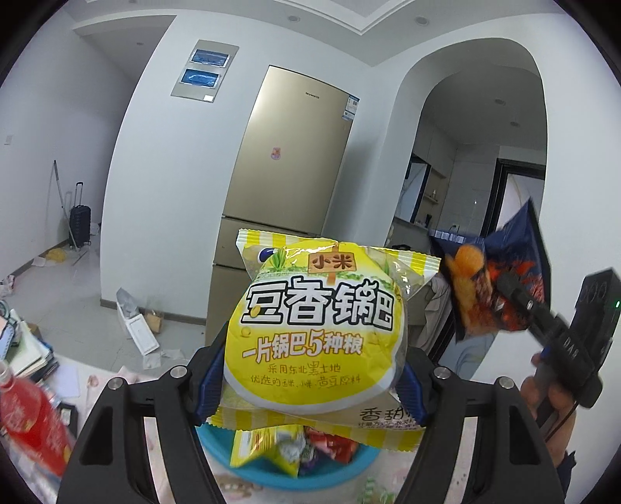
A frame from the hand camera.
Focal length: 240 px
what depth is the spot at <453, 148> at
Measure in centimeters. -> Maybe 200.5 cm.
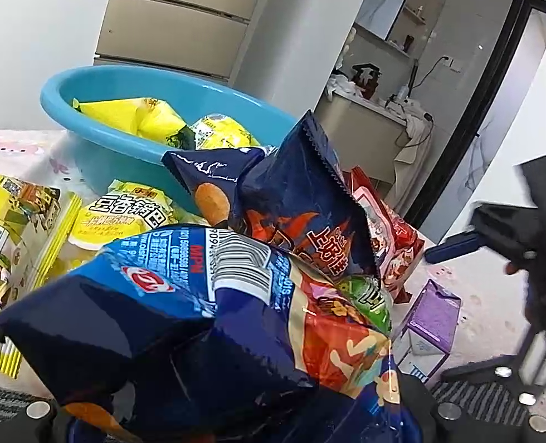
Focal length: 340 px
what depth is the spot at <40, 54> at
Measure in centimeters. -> Maybe 121.5 cm.
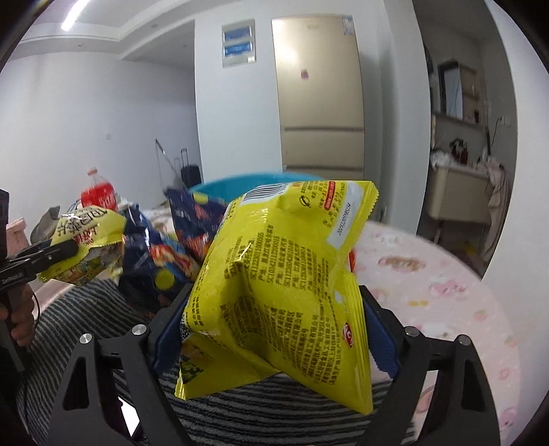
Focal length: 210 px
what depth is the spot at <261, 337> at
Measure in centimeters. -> Maybe 8.5 cm.
